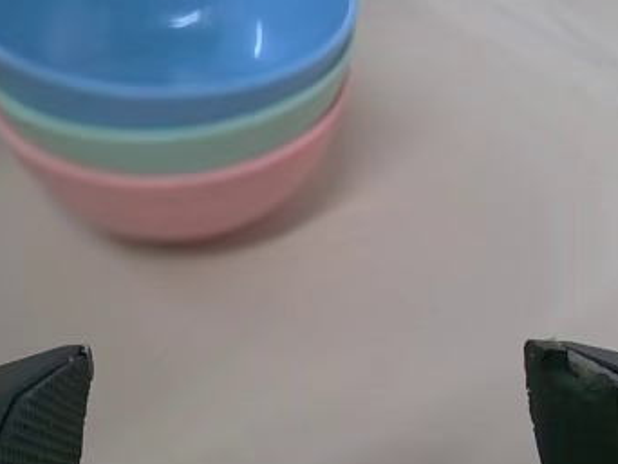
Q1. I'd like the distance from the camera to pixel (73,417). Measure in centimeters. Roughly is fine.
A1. 9

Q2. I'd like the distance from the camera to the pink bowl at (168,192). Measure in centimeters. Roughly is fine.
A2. 23

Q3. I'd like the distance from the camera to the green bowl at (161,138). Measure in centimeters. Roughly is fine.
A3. 21

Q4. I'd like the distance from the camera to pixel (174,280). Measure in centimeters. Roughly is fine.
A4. 26

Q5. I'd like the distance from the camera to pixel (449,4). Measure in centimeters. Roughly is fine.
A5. 42

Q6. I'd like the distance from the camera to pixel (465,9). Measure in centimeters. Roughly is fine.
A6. 42

